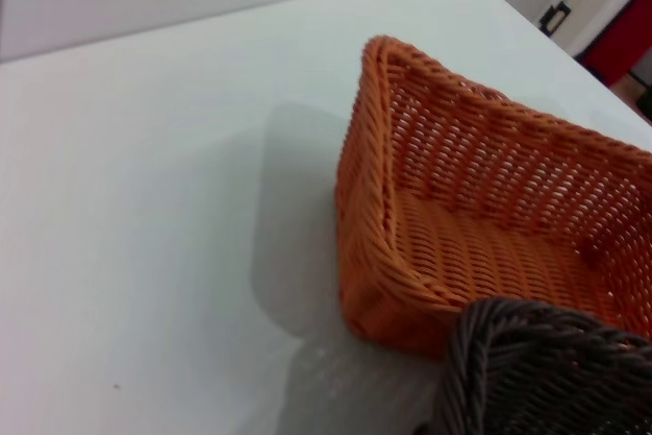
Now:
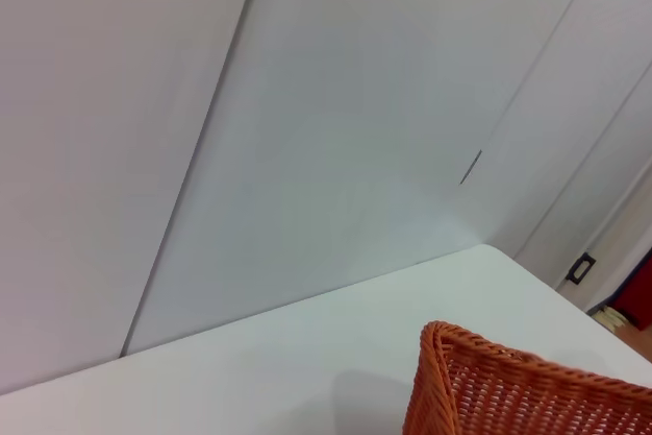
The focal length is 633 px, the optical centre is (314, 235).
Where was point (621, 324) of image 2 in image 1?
hidden
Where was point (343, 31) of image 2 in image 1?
out of view
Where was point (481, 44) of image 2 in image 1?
out of view
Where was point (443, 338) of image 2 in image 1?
[391, 55]
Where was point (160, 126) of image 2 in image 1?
out of view
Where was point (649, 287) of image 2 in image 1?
[623, 43]
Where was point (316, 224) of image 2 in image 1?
out of view
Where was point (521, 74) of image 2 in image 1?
out of view
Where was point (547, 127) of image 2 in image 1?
out of view
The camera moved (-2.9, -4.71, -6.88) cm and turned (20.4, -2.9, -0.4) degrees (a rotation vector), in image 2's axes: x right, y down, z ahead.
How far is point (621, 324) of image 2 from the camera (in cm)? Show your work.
Same point in image 1: hidden, so can't triangulate
Estimated depth ≈ 266.8 cm
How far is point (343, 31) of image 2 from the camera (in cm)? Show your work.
Same point in image 1: out of view, so can't triangulate
Estimated depth ≈ 41.5 cm
